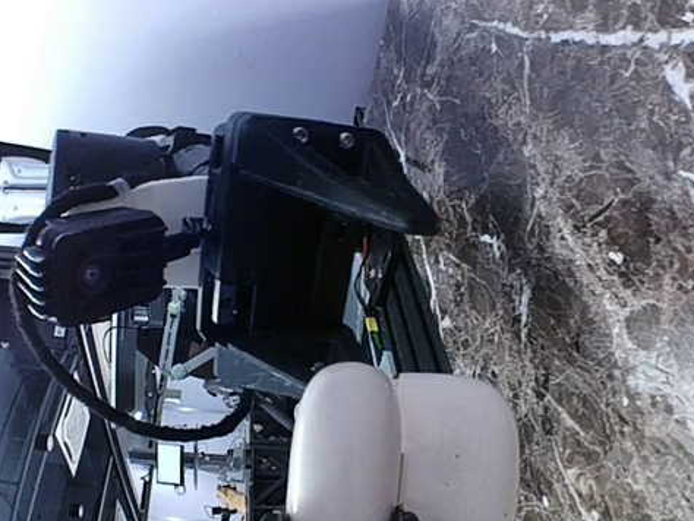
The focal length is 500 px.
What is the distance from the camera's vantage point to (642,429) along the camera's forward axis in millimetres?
139

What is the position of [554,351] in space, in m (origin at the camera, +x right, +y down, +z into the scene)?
(0.087, 0.038, 0.197)

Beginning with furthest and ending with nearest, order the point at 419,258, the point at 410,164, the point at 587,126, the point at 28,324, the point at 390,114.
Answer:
the point at 390,114, the point at 410,164, the point at 419,258, the point at 587,126, the point at 28,324

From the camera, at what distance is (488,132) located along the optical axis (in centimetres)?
27.5

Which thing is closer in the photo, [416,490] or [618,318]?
[416,490]

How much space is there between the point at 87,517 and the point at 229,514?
1.98 m

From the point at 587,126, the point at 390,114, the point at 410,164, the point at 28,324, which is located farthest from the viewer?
the point at 390,114

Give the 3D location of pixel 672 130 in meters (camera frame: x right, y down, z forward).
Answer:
(0.106, -0.043, 0.137)

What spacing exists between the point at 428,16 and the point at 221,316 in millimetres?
313

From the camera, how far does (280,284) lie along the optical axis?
0.730 ft

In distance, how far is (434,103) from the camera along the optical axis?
14.40 inches

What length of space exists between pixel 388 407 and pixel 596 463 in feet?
0.37

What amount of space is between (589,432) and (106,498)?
198.44 inches

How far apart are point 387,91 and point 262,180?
36.6 centimetres

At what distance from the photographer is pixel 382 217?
0.15m

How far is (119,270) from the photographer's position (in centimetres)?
16.5

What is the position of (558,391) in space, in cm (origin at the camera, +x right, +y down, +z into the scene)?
(8.7, 5.3, 18.9)

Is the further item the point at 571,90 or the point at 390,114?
the point at 390,114

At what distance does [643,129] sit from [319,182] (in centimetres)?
11.5

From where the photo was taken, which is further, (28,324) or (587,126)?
(587,126)

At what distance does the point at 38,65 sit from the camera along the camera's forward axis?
0.55 m

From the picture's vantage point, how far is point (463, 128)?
31.1 cm

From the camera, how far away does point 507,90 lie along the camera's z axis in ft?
0.83
